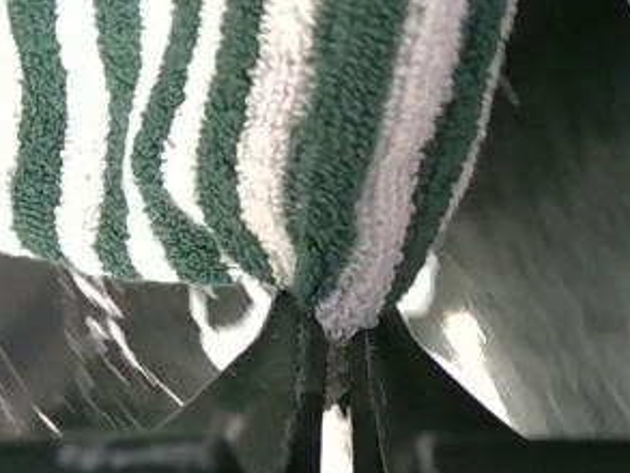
Tell me the distance between the camera and pixel (x=416, y=67). I need it in m. Return JSON.
Answer: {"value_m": 0.108}
Camera-to-pixel (x=577, y=65) range (m)? Return JSON.
Answer: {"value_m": 0.127}
How far away from the viewer does pixel (x=396, y=5) sit (m)? Return JSON.
Answer: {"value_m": 0.104}
Report the depth value at pixel (x=368, y=20). I need it in m. Return JSON.
Answer: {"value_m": 0.105}
Camera-to-pixel (x=287, y=418) range (m)? Return JSON.
Answer: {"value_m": 0.085}
What's the distance to pixel (x=519, y=145) from the camera position (m)? Return JSON.
Answer: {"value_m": 0.140}
Could you tell me how far apart pixel (x=284, y=385) and pixel (x=287, y=418) really are (m)? Return JSON.
Answer: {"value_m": 0.009}
